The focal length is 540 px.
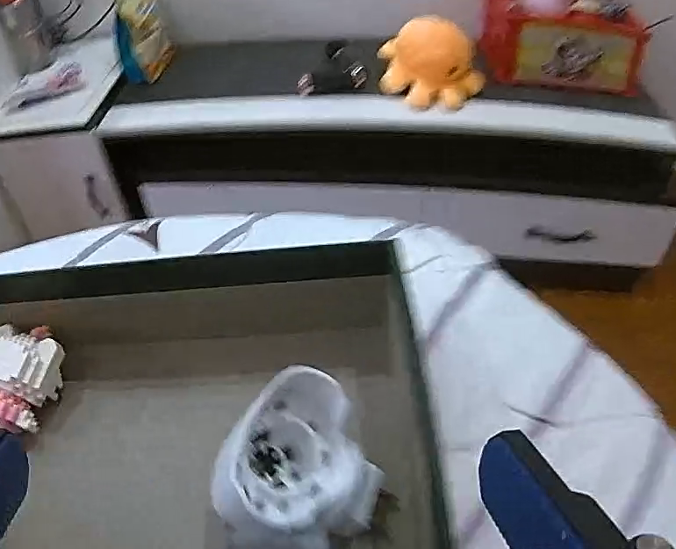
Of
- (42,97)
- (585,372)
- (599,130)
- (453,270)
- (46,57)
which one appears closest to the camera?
(585,372)

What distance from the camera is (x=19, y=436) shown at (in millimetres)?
217

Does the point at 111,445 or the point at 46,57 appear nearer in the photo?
the point at 111,445

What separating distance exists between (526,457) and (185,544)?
0.494ft

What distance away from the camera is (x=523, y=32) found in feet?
3.08

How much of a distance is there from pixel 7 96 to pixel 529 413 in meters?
1.26

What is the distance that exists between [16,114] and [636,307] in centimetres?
146.0

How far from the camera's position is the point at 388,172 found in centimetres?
102.1

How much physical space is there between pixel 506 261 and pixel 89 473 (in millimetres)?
1067

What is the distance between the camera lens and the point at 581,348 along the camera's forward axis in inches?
9.83

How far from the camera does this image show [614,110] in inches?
38.07

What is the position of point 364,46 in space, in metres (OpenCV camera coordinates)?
(0.071, -0.492, 1.108)

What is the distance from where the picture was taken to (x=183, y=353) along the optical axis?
0.817 feet

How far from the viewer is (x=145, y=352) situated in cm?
24.9

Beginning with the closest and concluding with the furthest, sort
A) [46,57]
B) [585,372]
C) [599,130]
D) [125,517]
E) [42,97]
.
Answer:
[125,517] → [585,372] → [599,130] → [42,97] → [46,57]

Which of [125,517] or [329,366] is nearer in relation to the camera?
[125,517]

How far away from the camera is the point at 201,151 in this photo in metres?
1.01

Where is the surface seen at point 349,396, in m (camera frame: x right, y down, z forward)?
(0.006, 0.054, 0.236)

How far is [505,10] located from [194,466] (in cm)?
100.8

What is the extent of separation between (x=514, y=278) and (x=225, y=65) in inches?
31.05

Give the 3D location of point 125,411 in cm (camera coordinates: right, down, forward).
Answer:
(-9.6, 6.3, 22.9)

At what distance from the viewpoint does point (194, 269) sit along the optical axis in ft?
0.74

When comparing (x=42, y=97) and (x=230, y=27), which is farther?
(x=230, y=27)
